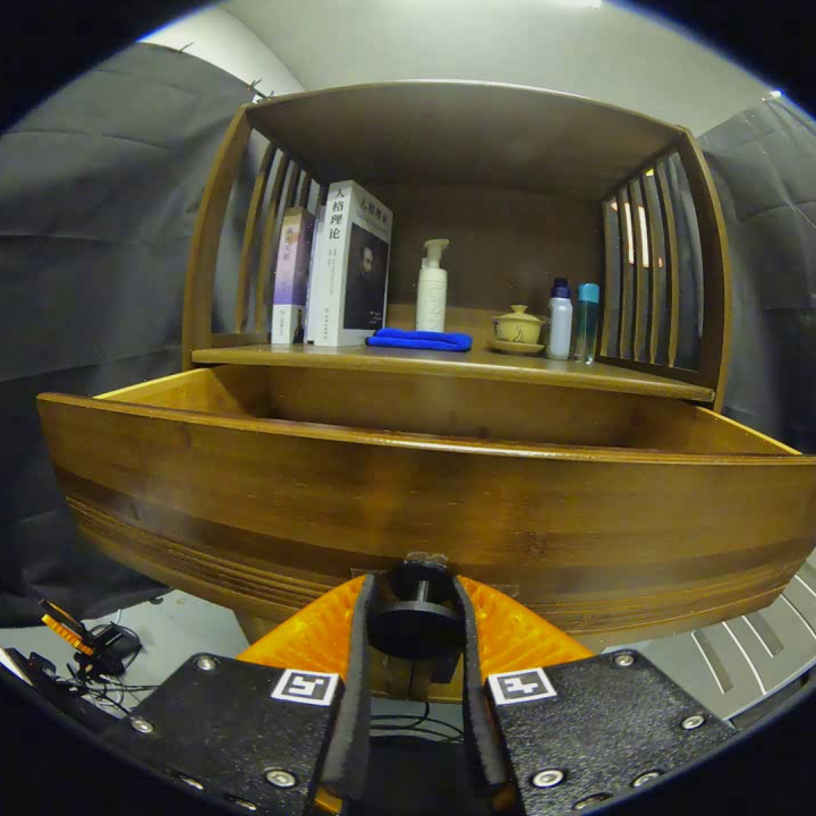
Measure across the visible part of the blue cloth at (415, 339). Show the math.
Physical span ≈ 13.8 cm
Edge pixels: (372, 336), (470, 343)
Span in pixels = √((470 - 372)² + (343 - 336)²) = 98 px
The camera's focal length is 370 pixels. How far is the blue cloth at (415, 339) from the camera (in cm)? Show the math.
Depth = focal length × physical span / span in pixels = 370 × 13.8 / 98 = 52.1 cm
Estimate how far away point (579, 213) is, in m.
0.539
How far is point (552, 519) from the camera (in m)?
0.138
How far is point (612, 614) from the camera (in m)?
0.149
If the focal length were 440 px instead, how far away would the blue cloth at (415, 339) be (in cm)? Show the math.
Depth = focal length × physical span / span in pixels = 440 × 13.8 / 98 = 62.0 cm
